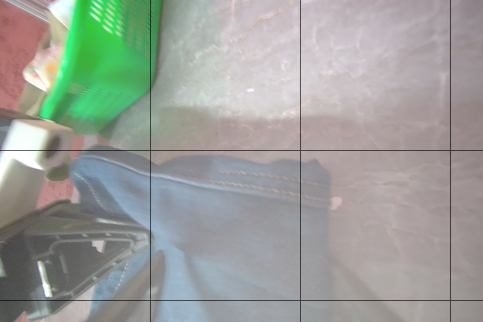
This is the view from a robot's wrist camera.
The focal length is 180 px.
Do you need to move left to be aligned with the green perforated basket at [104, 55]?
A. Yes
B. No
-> A
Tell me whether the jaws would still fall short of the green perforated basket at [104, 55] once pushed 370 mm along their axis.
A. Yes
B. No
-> B
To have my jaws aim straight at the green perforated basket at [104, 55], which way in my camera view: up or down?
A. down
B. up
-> B
